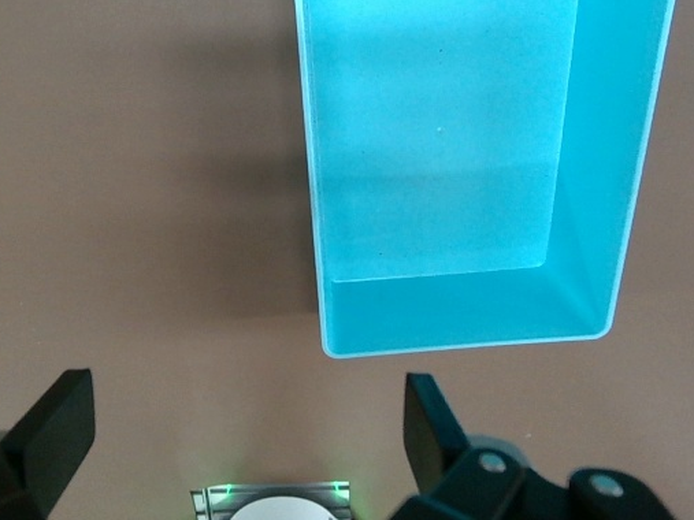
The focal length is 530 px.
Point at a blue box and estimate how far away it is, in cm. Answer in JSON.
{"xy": [482, 65], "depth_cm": 44.7}
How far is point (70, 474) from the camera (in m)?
0.134
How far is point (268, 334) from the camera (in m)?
0.558
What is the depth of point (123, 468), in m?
0.637
